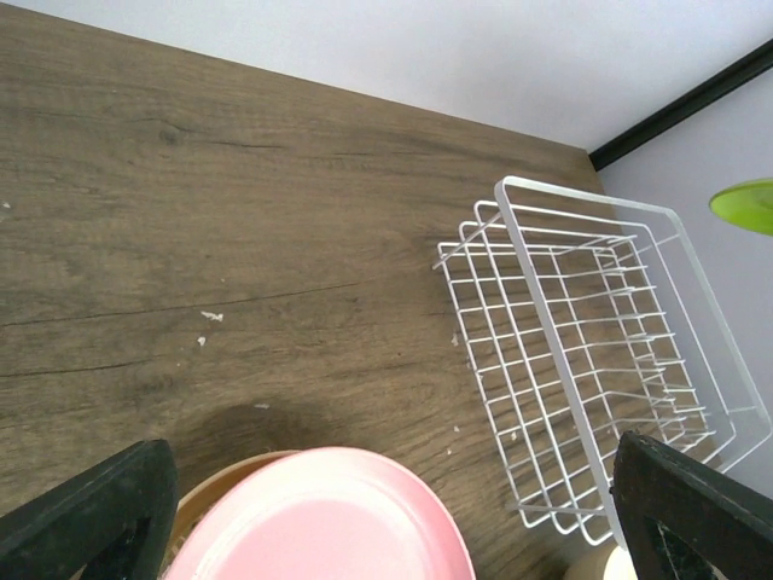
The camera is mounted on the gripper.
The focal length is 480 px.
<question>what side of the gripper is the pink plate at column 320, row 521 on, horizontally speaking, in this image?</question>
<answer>Left</answer>
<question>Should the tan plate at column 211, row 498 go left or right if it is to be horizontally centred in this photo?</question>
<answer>Right</answer>
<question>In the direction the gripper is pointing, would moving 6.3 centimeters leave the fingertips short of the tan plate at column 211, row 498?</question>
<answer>Yes</answer>
